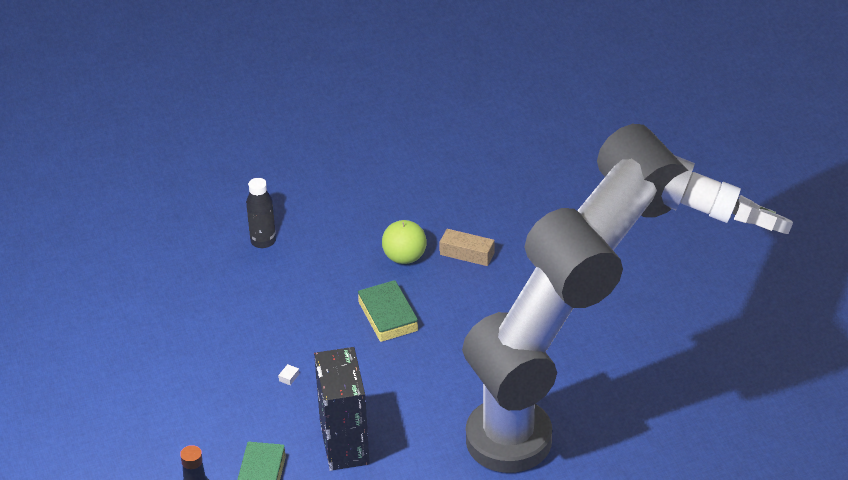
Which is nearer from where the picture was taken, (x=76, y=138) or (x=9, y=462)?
(x=9, y=462)

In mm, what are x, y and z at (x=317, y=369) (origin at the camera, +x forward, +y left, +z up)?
(3115, 162, -197)

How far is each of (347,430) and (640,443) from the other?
462 millimetres

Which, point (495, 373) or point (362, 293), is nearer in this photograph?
point (495, 373)

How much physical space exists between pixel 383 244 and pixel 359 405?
47.2cm

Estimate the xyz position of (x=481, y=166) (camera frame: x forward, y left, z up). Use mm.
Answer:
(3703, -104, 133)

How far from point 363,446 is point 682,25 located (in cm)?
127.5

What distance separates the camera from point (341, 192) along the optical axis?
12.007 feet

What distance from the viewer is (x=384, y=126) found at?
12.449 feet

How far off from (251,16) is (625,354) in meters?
1.16

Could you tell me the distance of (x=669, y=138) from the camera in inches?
147.61

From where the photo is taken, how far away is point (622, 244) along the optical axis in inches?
139.41

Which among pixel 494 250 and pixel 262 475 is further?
pixel 494 250

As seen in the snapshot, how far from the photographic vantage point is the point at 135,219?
3619mm

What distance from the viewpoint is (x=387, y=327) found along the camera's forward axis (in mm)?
3365

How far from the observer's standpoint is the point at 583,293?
298.2 cm

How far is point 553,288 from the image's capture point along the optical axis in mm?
2992
